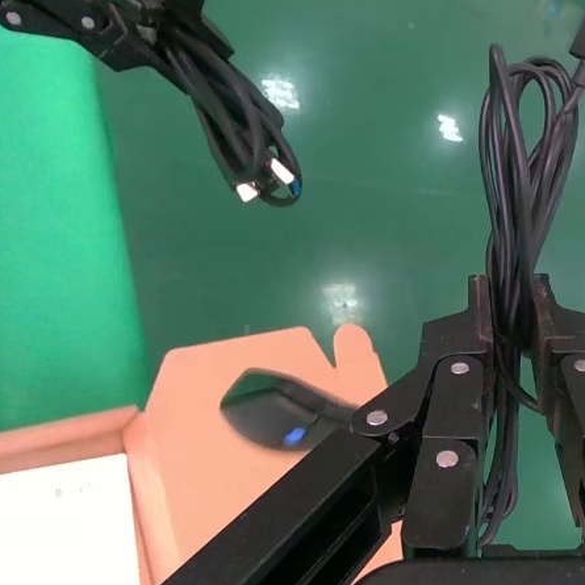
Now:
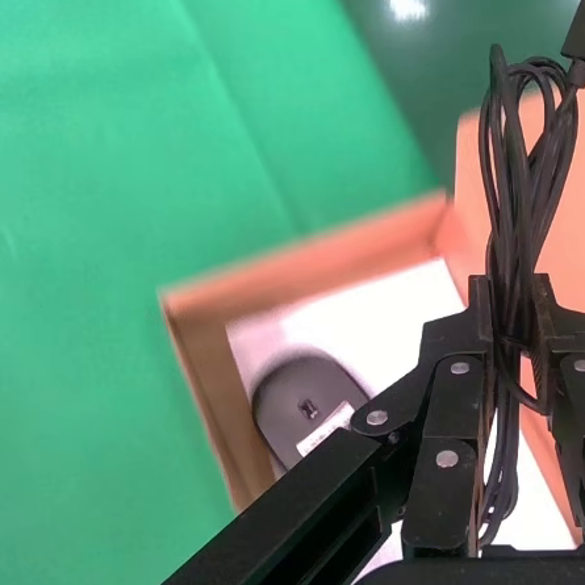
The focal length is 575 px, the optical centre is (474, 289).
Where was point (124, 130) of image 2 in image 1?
out of view
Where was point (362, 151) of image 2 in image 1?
[88, 345]
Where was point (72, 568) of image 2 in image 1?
out of view
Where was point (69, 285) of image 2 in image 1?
out of view
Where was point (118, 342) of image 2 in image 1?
out of view
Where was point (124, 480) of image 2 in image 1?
out of view
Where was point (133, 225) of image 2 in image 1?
out of view
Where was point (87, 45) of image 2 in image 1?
out of view
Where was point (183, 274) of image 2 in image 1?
out of view
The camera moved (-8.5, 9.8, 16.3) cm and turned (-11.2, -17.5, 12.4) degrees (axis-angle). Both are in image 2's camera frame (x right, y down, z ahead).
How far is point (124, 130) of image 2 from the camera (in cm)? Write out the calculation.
In image 1: out of view, so can't triangulate
Depth: about 37.3 cm
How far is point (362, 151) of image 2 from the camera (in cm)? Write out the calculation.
In image 1: (88, 345)
Lens distortion: small
Without the rotation = (88, 345) rotated by (11.2, 17.5, -12.4) degrees = (313, 285)
Disparity in y = 285 - 151 = 134 px
Pixels from centre = 285 - 289 = -4 px
Depth = (focal length * move down - pixels from centre * move ahead) / disparity = (575 * 9.8 - (-4) * 16.3) / 134 = (5635 - (-65.2)) / 134 = 5700.2 / 134 = 42.5 cm
